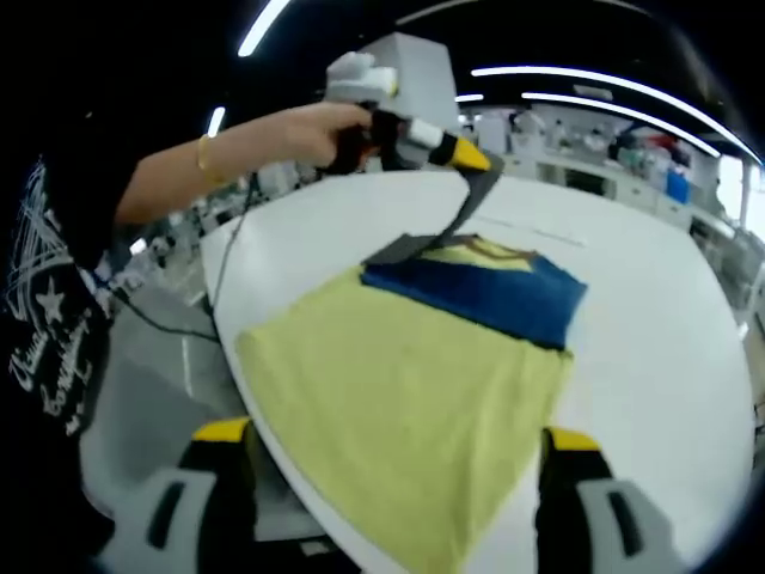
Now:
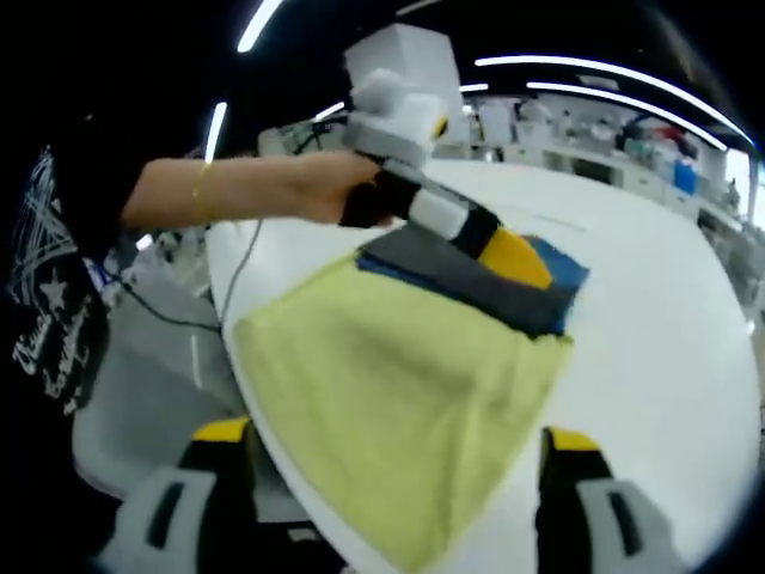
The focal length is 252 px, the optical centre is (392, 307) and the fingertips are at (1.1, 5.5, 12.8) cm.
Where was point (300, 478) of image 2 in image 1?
[310, 488]
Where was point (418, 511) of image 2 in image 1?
[431, 520]
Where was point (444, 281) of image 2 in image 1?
[447, 298]
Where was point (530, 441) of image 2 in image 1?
[536, 451]
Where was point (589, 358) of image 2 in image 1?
[591, 370]
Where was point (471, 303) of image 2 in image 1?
[475, 320]
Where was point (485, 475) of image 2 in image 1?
[497, 485]
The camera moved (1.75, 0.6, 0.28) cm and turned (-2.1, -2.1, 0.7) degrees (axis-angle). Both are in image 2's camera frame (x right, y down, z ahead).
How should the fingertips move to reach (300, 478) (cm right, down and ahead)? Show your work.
In image 1: (310, 488)
Lens distortion: too large to triangulate
Depth by eye ≈ 15.5 cm
Right of the camera ≈ -7.2 cm
Down from the camera ≈ 13.4 cm
From the fingertips = (right, down, depth) - fingertips = (-7.2, 13.4, 15.5) - (1.1, 5.5, 12.8) = (-8.3, 7.9, 2.7) cm
If I closed now, would that point be between the fingertips? no
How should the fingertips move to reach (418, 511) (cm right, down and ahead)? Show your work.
In image 1: (431, 520)
Lens distortion: too large to triangulate
Depth by eye ≈ 12.6 cm
Right of the camera ≈ 1.7 cm
Down from the camera ≈ 13.5 cm
From the fingertips = (right, down, depth) - fingertips = (1.7, 13.5, 12.6) - (1.1, 5.5, 12.8) = (0.6, 8.0, -0.2) cm
If I closed now, would that point be between the fingertips? no
